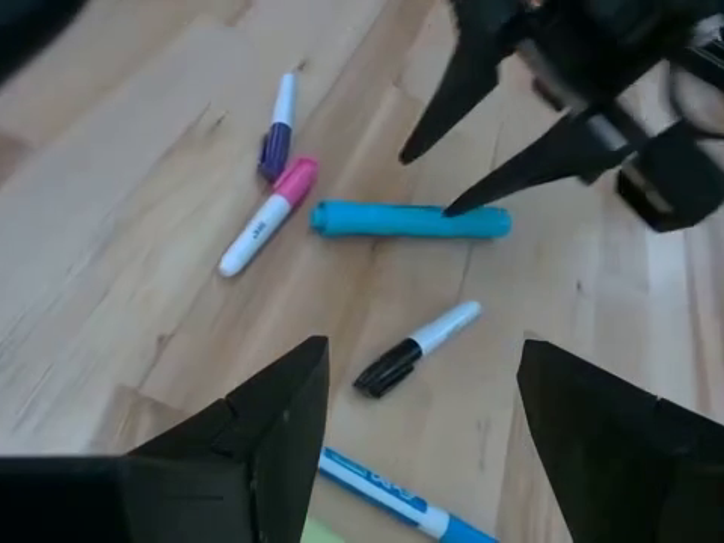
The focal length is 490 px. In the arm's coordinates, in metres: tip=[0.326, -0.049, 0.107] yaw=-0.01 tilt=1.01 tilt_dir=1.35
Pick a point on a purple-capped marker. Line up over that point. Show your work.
Purple-capped marker: pixel (275, 156)
Going straight down, the gripper lands at: (320, 482)
Offset right in the image ≈ -0.043 m
Offset up in the image ≈ 0.162 m
Image right, in the arm's axes = (cos(yaw), sin(yaw)) = (cos(-0.01), sin(-0.01)) = (1.000, -0.010)
Image up, in the arm's axes = (-sin(yaw), cos(yaw)) = (0.010, 1.000)
Move = offset right × image right + offset up × image up = -0.043 × (1.000, -0.010) + 0.162 × (0.010, 1.000) = (-0.041, 0.162) m
New position = tip + move = (0.326, -0.049) + (-0.041, 0.162) = (0.285, 0.113) m
Length of the move = √((-0.041)² + 0.162²) = 0.167 m
Lined up before the move (within 0.02 m)? 0.167 ≥ 0.02, so no
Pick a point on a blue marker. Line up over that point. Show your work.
Blue marker: pixel (385, 495)
Going straight down, the gripper lands at: (320, 482)
Offset right in the image ≈ 0.026 m
Offset up in the image ≈ -0.006 m
Image right, in the arm's axes = (cos(yaw), sin(yaw)) = (cos(-0.01), sin(-0.01)) = (1.000, -0.010)
Image up, in the arm's axes = (-sin(yaw), cos(yaw)) = (0.010, 1.000)
Move = offset right × image right + offset up × image up = 0.026 × (1.000, -0.010) + (-0.006) × (0.010, 1.000) = (0.026, -0.006) m
New position = tip + move = (0.326, -0.049) + (0.026, -0.006) = (0.352, -0.055) m
Length of the move = √(0.026² + (-0.006)²) = 0.027 m
Lined up before the move (within 0.02 m)? 0.027 ≥ 0.02, so no
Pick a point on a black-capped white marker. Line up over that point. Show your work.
Black-capped white marker: pixel (391, 368)
Going straight down, the gripper lands at: (320, 482)
Offset right in the image ≈ 0.028 m
Offset up in the image ≈ 0.049 m
Image right, in the arm's axes = (cos(yaw), sin(yaw)) = (cos(-0.01), sin(-0.01)) = (1.000, -0.010)
Image up, in the arm's axes = (-sin(yaw), cos(yaw)) = (0.010, 1.000)
Move = offset right × image right + offset up × image up = 0.028 × (1.000, -0.010) + 0.049 × (0.010, 1.000) = (0.028, 0.049) m
New position = tip + move = (0.326, -0.049) + (0.028, 0.049) = (0.354, 0.000) m
Length of the move = √(0.028² + 0.049²) = 0.056 m
Lined up before the move (within 0.02 m)? 0.056 ≥ 0.02, so no
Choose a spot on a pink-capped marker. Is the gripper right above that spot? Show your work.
Pink-capped marker: pixel (294, 183)
Going straight down, the gripper lands at: (320, 482)
Offset right in the image ≈ -0.029 m
Offset up in the image ≈ 0.144 m
Image right, in the arm's axes = (cos(yaw), sin(yaw)) = (cos(-0.01), sin(-0.01)) = (1.000, -0.010)
Image up, in the arm's axes = (-sin(yaw), cos(yaw)) = (0.010, 1.000)
Move = offset right × image right + offset up × image up = -0.029 × (1.000, -0.010) + 0.144 × (0.010, 1.000) = (-0.028, 0.144) m
New position = tip + move = (0.326, -0.049) + (-0.028, 0.144) = (0.298, 0.095) m
Length of the move = √((-0.028)² + 0.144²) = 0.147 m
Lined up (within 0.02 m)? 0.147 ≥ 0.02, so no
